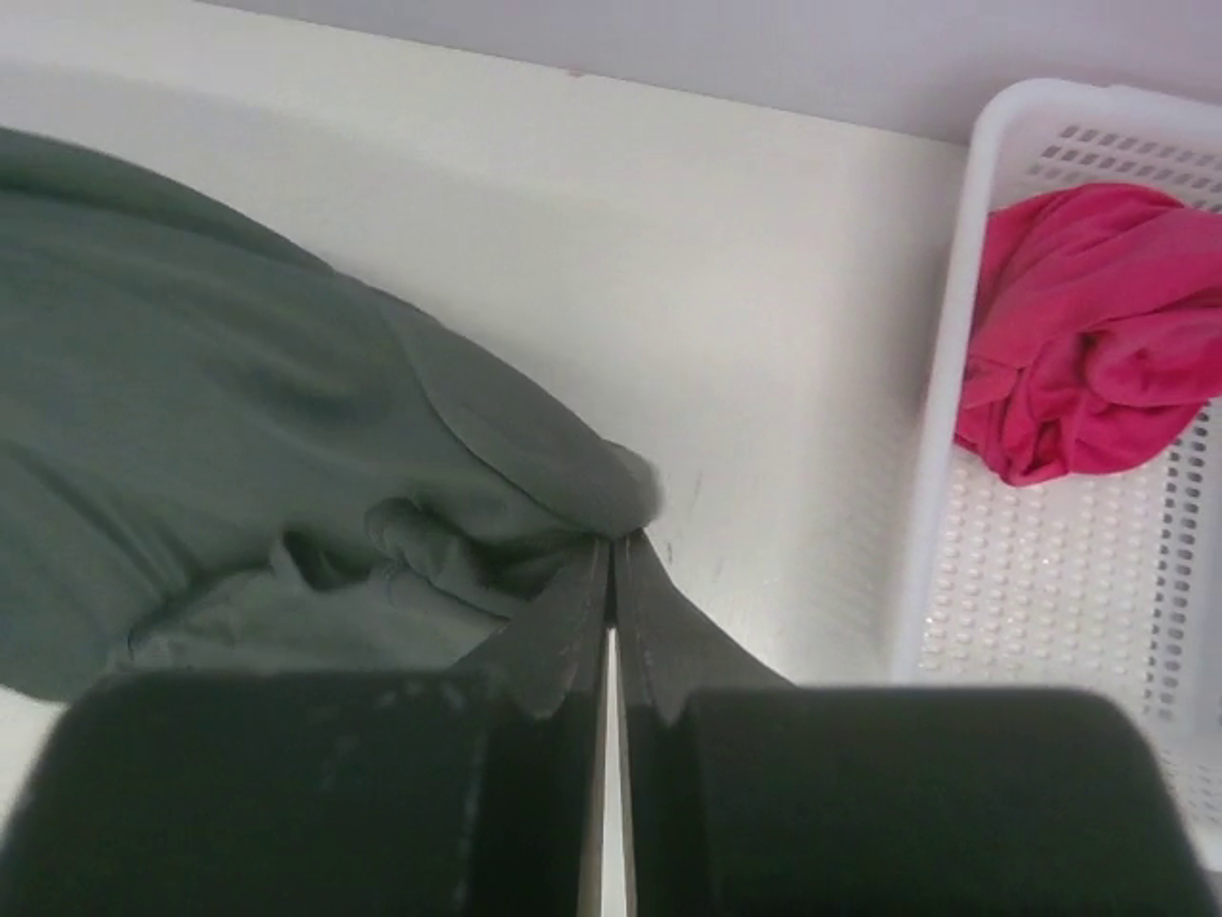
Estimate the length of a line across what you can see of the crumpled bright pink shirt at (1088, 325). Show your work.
True size ≈ 16.5 cm
Endpoints: (1088, 184), (1088, 474)
Size in pixels = 474 - 184 = 290 px
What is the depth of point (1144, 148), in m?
0.388
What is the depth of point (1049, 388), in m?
0.394
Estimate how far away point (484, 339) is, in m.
0.452
